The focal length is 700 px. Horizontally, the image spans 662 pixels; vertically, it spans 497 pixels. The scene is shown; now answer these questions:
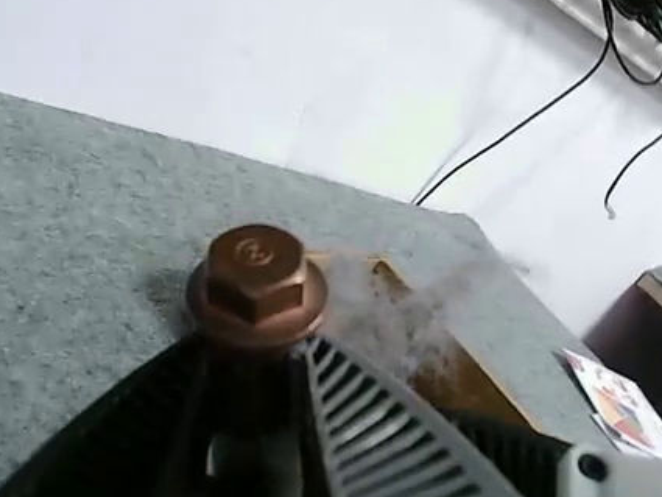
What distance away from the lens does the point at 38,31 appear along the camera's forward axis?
1.400 ft

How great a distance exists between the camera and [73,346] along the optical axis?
0.293 metres

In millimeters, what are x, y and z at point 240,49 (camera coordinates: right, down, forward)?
(-67, -147, 515)

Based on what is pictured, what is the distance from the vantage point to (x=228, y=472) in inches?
5.03

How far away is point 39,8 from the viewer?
418mm

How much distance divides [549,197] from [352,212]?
0.362 metres

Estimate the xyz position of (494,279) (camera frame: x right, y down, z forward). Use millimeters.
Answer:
(154, 29, 678)

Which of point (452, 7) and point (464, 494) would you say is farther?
point (452, 7)

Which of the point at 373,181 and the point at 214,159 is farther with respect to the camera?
the point at 373,181

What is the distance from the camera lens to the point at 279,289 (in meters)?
0.113

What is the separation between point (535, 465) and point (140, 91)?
16.83 inches

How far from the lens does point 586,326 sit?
115.7 centimetres

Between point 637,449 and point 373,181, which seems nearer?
point 637,449

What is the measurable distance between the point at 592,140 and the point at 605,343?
1.700 ft

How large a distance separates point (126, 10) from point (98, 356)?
0.254m

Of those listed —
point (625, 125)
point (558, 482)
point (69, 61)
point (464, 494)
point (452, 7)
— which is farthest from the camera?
point (625, 125)

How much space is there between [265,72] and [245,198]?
0.356 ft

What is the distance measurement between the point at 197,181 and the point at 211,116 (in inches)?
3.22

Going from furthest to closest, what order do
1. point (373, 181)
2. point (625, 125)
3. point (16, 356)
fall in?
point (625, 125) → point (373, 181) → point (16, 356)

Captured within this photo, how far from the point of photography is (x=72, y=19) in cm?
43.4

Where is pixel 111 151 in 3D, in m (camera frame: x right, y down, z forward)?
(-0.142, -0.063, 0.446)

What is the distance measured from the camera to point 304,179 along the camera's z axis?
595 mm

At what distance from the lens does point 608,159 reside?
877 millimetres
